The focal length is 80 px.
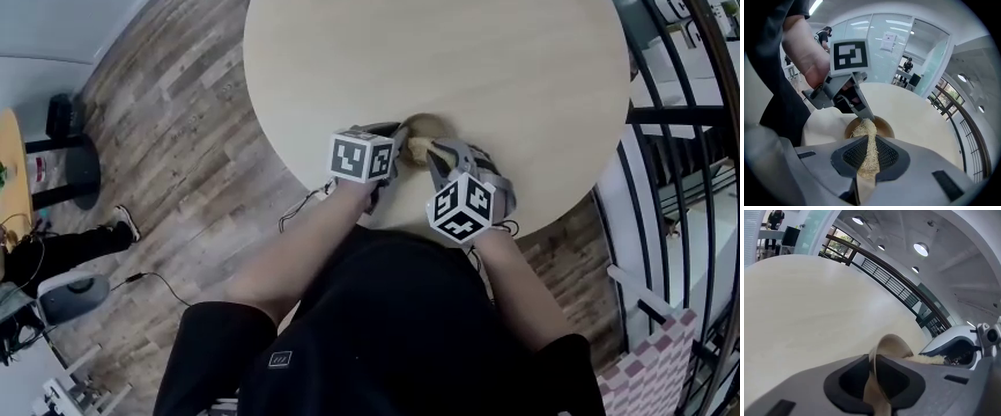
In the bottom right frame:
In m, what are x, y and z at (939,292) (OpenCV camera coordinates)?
(3.878, -1.237, 3.689)

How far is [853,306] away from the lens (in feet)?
0.818

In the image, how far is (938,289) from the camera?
3.657 m

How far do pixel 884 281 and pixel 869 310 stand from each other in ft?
15.950

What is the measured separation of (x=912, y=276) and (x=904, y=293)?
43.30 inches

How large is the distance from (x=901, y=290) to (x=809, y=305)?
5.024 m

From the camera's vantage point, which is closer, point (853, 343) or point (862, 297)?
point (853, 343)

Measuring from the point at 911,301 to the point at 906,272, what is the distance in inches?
68.54

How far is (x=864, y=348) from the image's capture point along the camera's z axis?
16.2 centimetres

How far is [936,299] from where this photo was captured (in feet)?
12.896

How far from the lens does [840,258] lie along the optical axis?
3458 millimetres

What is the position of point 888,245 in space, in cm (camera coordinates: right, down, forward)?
(93.7, -377.8, 364.0)

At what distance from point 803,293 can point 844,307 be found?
0.119 m

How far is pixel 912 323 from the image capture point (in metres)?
0.493

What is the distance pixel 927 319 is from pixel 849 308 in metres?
0.848

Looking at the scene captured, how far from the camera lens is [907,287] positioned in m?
0.790

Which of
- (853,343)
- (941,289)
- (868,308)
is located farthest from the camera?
(941,289)

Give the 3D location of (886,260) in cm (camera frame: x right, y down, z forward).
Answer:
(81.9, -306.1, 410.1)

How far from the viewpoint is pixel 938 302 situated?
393.9cm

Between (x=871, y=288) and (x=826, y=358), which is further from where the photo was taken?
(x=871, y=288)

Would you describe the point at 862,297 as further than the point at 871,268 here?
No

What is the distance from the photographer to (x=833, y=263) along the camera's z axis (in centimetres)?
44.8

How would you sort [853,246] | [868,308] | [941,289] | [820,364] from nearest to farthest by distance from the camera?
[820,364]
[868,308]
[853,246]
[941,289]
